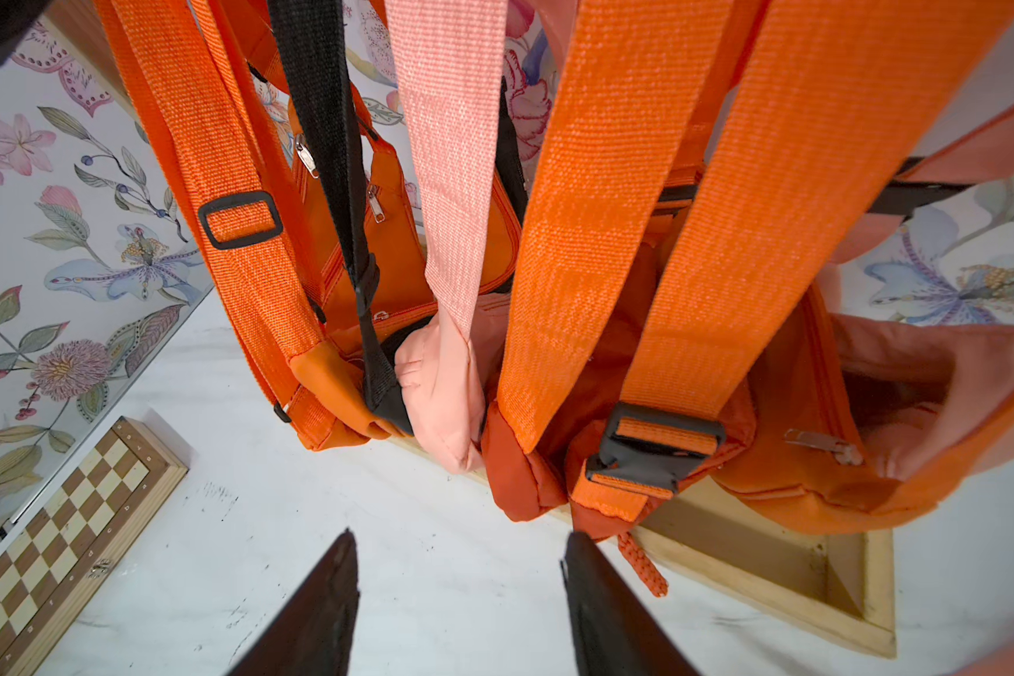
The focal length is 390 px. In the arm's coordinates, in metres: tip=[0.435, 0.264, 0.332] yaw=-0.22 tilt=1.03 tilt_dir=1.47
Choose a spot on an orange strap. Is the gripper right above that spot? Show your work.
Orange strap: pixel (633, 76)
Where the gripper would land: (528, 586)
Offset right in the image ≈ 0.052 m
Offset up in the image ≈ 0.090 m
Image right, in the arm's axes = (cos(yaw), sin(yaw)) = (cos(-0.22), sin(-0.22)) = (0.976, -0.218)
Image up, in the arm's axes = (-sin(yaw), cos(yaw)) = (0.218, 0.976)
Move = offset right × image right + offset up × image up = 0.052 × (0.976, -0.218) + 0.090 × (0.218, 0.976) = (0.070, 0.077) m
Goal = tip + move = (0.435, 0.264) + (0.070, 0.077) = (0.505, 0.341) m
Distance to move = √(0.070² + 0.077²) = 0.104 m
Lined up (within 0.02 m)? 0.104 ≥ 0.02, so no
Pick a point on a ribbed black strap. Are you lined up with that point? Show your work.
Ribbed black strap: pixel (307, 30)
Where the gripper would land: (528, 586)
Offset right in the image ≈ -0.043 m
Offset up in the image ≈ 0.145 m
Image right, in the arm's axes = (cos(yaw), sin(yaw)) = (cos(-0.22), sin(-0.22)) = (0.976, -0.218)
Image up, in the arm's axes = (-sin(yaw), cos(yaw)) = (0.218, 0.976)
Move = offset right × image right + offset up × image up = -0.043 × (0.976, -0.218) + 0.145 × (0.218, 0.976) = (-0.010, 0.151) m
Goal = tip + move = (0.435, 0.264) + (-0.010, 0.151) = (0.425, 0.415) m
Distance to move = √((-0.010)² + 0.151²) = 0.151 m
Lined up (within 0.02 m)? 0.151 ≥ 0.02, so no
